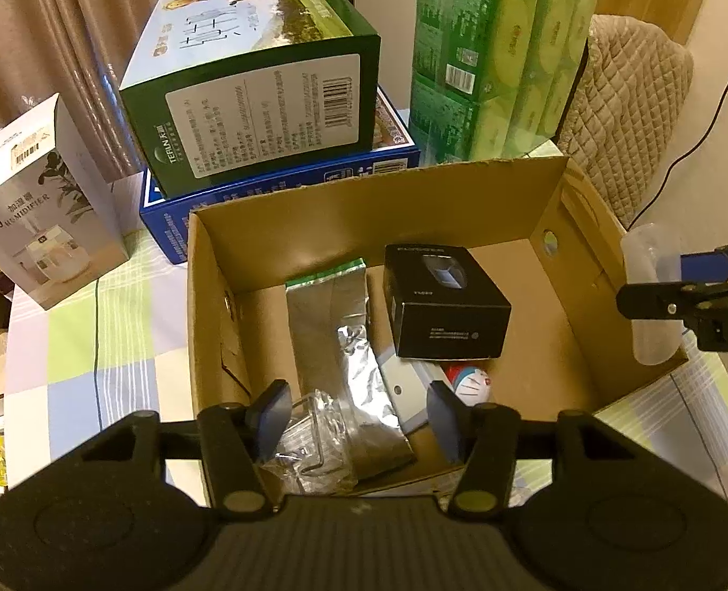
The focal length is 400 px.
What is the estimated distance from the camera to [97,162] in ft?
3.78

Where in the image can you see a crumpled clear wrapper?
(308, 440)

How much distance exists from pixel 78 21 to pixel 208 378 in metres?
1.23

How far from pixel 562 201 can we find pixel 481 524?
352 millimetres

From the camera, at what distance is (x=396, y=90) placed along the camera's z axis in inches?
37.66

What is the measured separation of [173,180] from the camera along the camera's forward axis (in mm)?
307

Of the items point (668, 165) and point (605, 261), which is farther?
point (668, 165)

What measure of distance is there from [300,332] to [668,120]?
86.5cm

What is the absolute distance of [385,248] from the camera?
14.69 inches

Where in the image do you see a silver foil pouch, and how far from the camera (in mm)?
(338,322), 317 mm

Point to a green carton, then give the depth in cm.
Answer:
(261, 89), 26.3 cm

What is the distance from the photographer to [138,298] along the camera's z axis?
0.38m

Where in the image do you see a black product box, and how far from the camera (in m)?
(446, 302), 0.259 m

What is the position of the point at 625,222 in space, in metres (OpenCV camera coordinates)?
(0.667, -0.185, 0.837)

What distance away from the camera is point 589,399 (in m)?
0.33

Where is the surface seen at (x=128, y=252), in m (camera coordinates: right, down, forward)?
(-0.278, -0.051, 0.405)

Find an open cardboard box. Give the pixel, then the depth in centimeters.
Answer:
(202, 296), 25.0 centimeters

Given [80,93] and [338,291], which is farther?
[80,93]

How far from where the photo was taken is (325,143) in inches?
12.99

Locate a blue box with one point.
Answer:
(287, 184)

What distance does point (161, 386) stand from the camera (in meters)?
0.33

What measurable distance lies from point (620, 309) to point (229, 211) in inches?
10.51

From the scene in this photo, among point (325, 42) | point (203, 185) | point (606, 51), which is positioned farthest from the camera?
point (606, 51)
